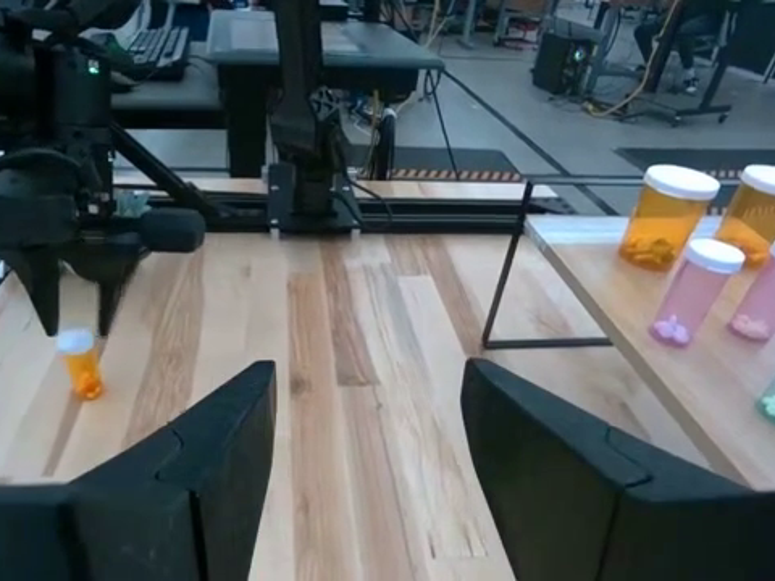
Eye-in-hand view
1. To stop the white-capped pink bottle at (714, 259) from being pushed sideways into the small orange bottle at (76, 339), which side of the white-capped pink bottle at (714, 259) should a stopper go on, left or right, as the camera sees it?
left
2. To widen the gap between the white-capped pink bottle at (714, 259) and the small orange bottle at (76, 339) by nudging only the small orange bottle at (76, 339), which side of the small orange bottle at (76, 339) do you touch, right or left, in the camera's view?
right
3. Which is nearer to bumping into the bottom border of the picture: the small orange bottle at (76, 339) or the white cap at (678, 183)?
the small orange bottle
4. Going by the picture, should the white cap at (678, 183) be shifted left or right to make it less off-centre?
left
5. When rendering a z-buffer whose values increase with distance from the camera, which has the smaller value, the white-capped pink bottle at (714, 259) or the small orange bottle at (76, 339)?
the white-capped pink bottle
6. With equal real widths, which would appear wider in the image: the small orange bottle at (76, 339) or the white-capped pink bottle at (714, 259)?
the white-capped pink bottle
